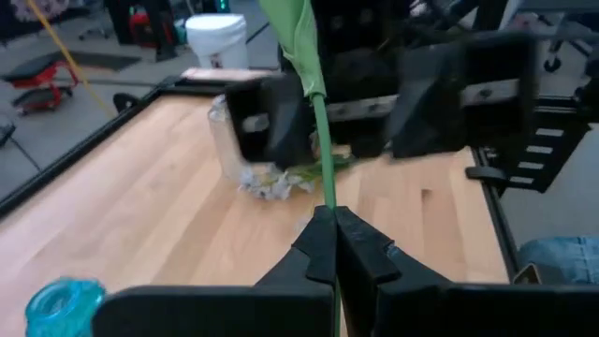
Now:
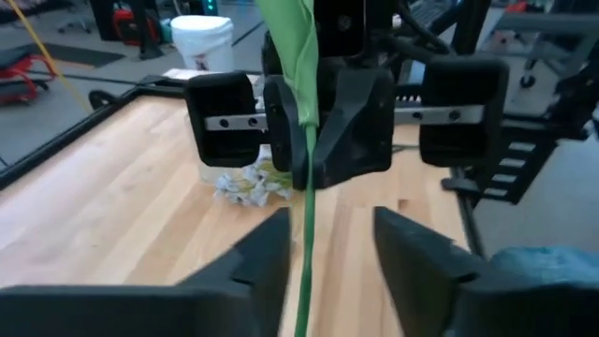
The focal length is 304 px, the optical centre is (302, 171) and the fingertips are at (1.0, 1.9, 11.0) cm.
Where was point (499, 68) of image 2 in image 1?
[529, 39]
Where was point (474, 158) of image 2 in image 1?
[511, 135]
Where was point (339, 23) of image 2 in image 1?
[361, 17]
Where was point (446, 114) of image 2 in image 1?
[477, 92]
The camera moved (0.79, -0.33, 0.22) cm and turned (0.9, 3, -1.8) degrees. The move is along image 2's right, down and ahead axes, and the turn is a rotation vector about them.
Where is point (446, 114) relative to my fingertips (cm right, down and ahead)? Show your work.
Match in image 1: (477, 92)
Lens distortion: small
With the camera's turn undone = (477, 92) rotated by (-0.9, -3, 1.8) degrees = (458, 104)
Disparity in x = 458 - 446 = 12 px
Pixels from centre = 458 - 302 = 156 px
Depth = (focal length * move right - pixels from centre * move ahead) / disparity = (304 * 0.79 - 156 * 0.22) / 12 = (240.16 - 34.32) / 12 = 205.84 / 12 = 17.2 cm
Right of the camera ~ 8.3 cm
Down from the camera ~ -3.2 cm
From the fingertips = (right, down, depth) - fingertips = (8.3, -3.2, 17.2) - (1.0, 1.9, 11.0) = (7.3, -5.1, 6.2) cm
Between the fingers? no
